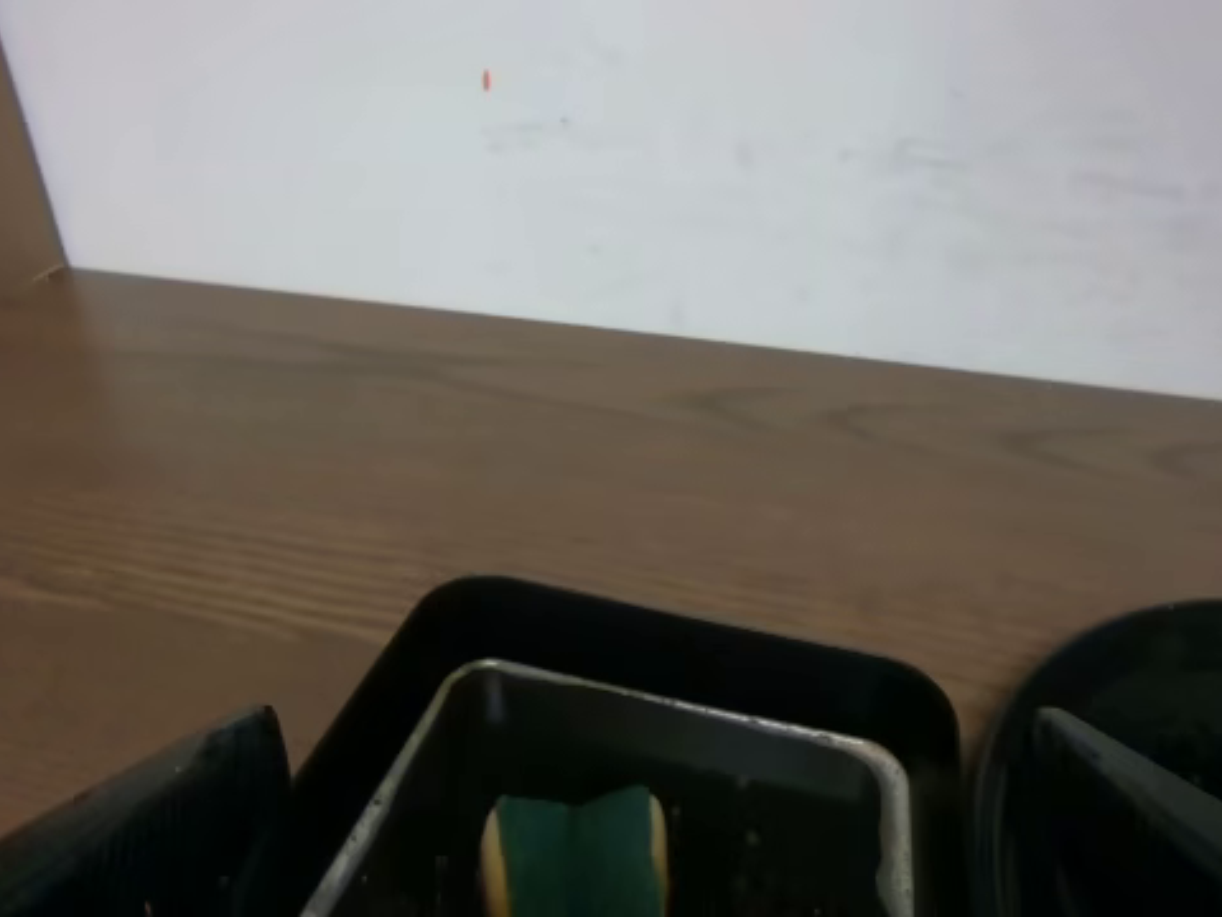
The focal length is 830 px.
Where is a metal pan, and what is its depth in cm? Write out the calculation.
Location: (782, 793)
Opposite edges: (380, 788), (907, 788)
Span in pixels = 907 - 380 = 527 px
Real span ≈ 17.9 cm
Distance = focal length × real span / span in pixels = 830 × 17.9 / 527 = 28.2 cm
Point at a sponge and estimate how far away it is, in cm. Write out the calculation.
Location: (574, 857)
Opposite edges: (482, 852), (665, 852)
Span in pixels = 665 - 482 = 183 px
Real span ≈ 5.3 cm
Distance = focal length × real span / span in pixels = 830 × 5.3 / 183 = 24.0 cm
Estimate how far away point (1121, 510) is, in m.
0.459
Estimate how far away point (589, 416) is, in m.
0.510
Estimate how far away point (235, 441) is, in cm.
46.1
